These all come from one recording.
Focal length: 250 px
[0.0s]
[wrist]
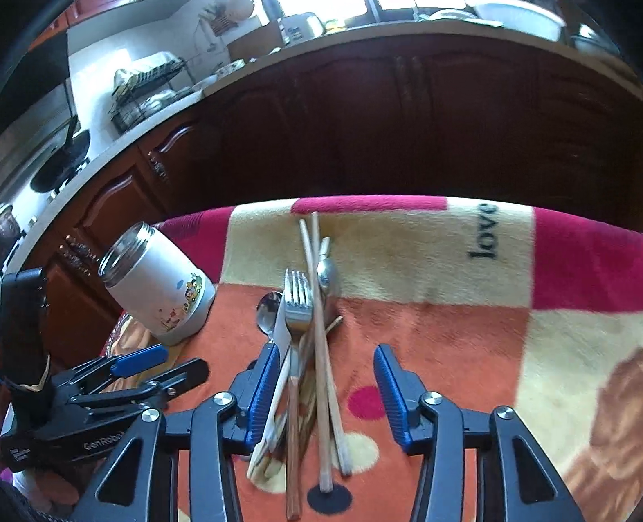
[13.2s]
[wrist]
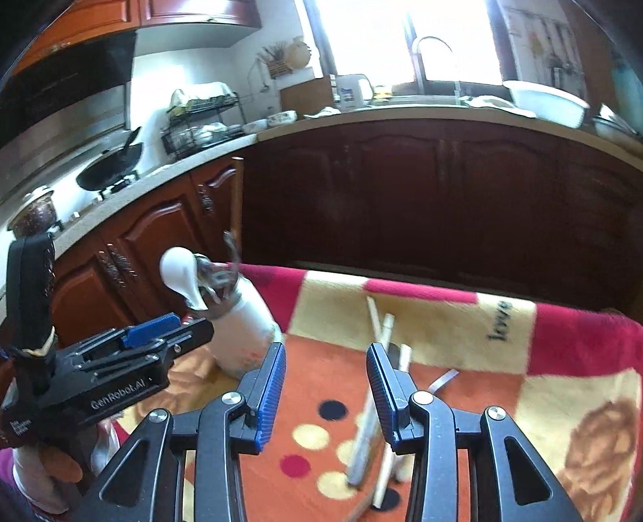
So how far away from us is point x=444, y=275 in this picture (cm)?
101.1 cm

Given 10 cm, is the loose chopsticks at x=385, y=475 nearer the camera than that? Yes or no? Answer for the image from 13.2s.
no

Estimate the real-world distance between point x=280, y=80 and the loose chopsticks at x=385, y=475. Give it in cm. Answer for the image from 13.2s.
188.7 cm

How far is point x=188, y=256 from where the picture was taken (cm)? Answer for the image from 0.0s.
34.6 cm

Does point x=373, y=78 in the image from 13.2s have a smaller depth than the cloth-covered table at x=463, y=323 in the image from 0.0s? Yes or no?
no

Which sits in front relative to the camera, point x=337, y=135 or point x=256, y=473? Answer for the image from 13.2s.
point x=256, y=473

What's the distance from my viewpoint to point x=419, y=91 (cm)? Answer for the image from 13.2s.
110.1 cm

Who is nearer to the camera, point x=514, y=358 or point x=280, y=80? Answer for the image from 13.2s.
point x=514, y=358

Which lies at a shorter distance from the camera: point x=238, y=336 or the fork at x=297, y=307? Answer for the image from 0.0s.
the fork at x=297, y=307

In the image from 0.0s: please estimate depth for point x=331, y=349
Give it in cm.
20.5 cm

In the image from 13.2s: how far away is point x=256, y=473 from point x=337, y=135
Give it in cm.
101.3 cm

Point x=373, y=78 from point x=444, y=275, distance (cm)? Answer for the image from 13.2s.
120.8 cm

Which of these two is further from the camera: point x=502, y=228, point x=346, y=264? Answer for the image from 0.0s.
point x=346, y=264

